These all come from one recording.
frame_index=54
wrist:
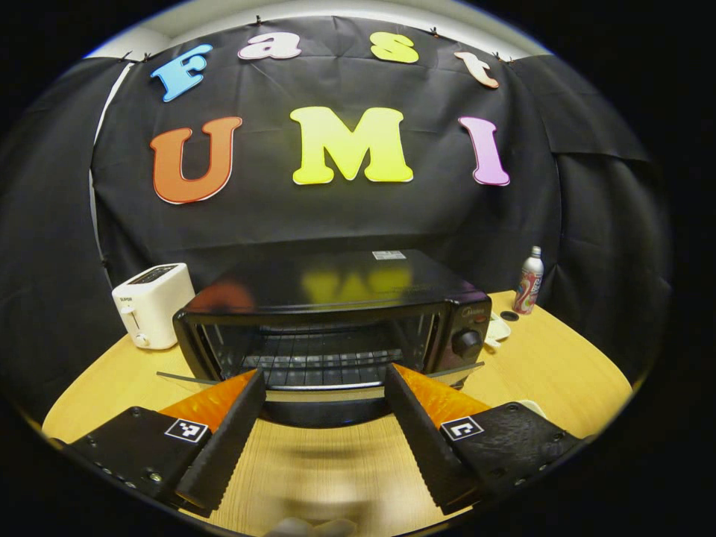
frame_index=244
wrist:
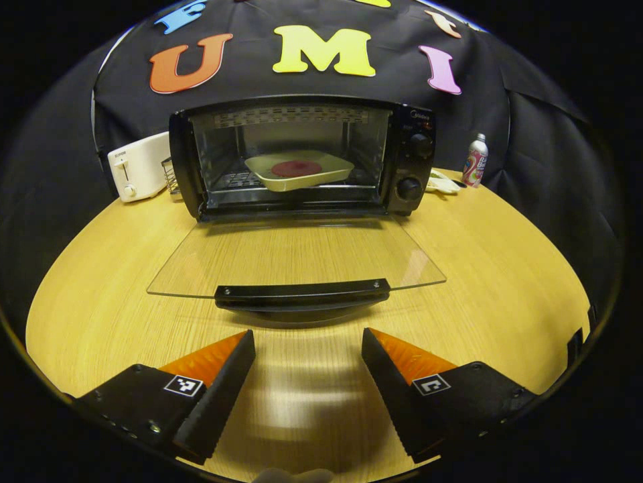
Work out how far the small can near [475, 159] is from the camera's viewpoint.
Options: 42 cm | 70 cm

42 cm

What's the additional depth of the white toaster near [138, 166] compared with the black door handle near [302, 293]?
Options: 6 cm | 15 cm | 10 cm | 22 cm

15 cm

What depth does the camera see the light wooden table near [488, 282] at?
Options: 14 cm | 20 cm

20 cm

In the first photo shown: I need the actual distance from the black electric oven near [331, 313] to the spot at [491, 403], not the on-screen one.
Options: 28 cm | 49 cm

28 cm

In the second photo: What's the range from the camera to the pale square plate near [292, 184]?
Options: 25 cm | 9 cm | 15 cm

25 cm

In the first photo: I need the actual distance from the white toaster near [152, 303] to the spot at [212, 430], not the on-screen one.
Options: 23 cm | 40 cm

40 cm

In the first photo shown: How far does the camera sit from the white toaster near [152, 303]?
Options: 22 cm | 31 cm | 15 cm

31 cm

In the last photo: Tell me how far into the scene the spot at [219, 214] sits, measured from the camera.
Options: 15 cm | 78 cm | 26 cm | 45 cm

26 cm

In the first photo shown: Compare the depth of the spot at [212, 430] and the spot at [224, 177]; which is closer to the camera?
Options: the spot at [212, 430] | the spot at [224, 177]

the spot at [212, 430]

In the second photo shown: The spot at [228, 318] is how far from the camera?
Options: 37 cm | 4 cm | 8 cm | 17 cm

17 cm

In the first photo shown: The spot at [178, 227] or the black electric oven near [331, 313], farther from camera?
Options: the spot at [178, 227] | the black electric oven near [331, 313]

the spot at [178, 227]

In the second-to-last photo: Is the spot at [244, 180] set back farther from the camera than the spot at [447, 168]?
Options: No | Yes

No

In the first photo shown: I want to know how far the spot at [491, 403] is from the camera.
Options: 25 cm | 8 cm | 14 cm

25 cm

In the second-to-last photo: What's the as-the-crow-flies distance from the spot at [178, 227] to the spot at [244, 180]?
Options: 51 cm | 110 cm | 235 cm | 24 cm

24 cm

